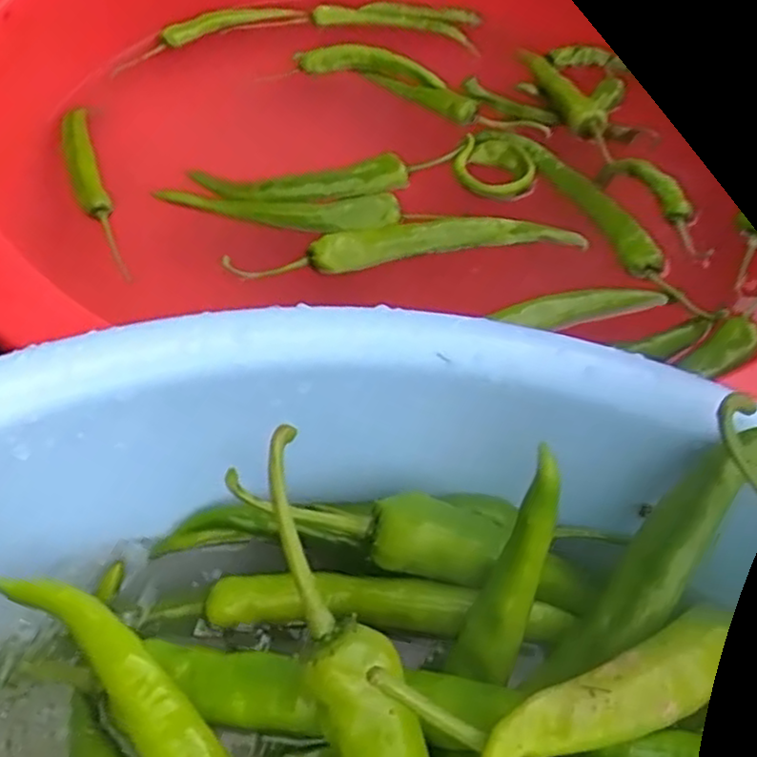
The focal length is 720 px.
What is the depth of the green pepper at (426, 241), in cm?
51.4
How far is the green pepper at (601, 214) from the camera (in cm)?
55.3
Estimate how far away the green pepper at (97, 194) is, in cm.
53.5
